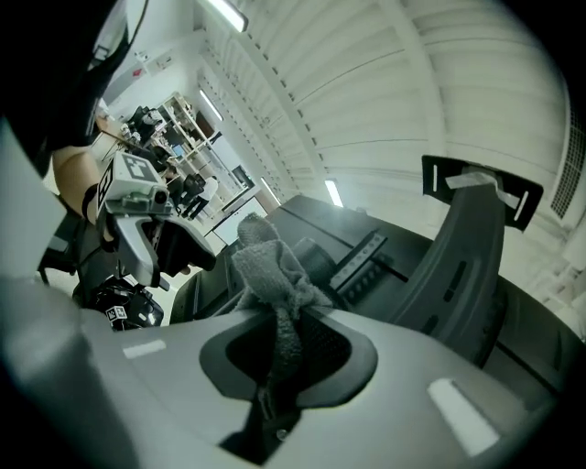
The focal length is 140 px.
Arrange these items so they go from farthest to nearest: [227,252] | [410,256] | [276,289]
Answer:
1. [227,252]
2. [410,256]
3. [276,289]

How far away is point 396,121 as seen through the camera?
2.790 ft

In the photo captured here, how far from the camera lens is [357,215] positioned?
0.350 m

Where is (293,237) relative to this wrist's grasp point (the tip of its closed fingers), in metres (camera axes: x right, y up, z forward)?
(0.008, 0.042, 0.275)

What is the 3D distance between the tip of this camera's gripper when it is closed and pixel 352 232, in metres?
0.254

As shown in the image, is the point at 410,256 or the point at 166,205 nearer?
the point at 166,205

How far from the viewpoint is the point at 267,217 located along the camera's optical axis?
57.3cm

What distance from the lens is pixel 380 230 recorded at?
27.9cm

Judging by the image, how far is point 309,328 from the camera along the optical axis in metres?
0.084

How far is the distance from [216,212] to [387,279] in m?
5.079

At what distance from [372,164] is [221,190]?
4.481m

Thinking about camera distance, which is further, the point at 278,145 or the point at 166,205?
the point at 278,145

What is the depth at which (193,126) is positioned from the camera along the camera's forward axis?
3.177m

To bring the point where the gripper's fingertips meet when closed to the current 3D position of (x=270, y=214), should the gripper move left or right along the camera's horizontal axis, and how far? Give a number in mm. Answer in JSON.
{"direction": "left", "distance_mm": 89}

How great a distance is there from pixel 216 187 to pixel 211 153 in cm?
147.7

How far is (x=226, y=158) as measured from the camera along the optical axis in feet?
13.403

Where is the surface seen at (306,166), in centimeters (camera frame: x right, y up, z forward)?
(26.5, 136.4, 262.0)

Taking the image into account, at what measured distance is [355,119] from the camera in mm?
1158

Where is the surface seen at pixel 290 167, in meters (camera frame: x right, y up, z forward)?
(-0.058, 1.628, 3.181)

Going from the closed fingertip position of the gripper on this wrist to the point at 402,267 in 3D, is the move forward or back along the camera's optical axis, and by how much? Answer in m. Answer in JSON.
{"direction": "forward", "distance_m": 0.085}

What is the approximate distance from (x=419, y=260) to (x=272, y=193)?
4.801 meters

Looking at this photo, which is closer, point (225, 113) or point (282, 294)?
point (282, 294)

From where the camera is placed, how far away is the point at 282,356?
87 millimetres

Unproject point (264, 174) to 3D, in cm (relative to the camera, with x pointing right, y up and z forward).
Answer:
(-102.7, 210.8, 463.5)

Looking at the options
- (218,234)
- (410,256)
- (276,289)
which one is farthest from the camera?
(218,234)

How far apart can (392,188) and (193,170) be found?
505.6cm

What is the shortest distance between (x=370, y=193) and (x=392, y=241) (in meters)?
1.864
